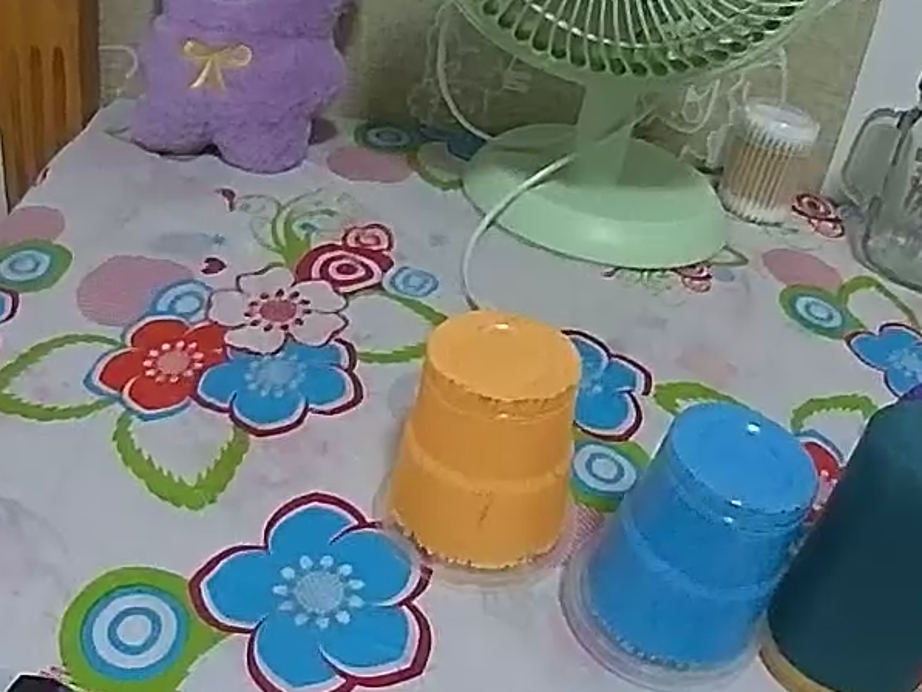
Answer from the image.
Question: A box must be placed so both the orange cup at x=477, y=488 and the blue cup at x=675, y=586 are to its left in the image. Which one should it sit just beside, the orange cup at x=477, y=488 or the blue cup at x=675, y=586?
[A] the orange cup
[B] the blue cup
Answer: [B]

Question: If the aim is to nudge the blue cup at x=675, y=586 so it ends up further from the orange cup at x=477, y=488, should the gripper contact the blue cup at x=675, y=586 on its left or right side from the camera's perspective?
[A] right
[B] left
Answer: [B]

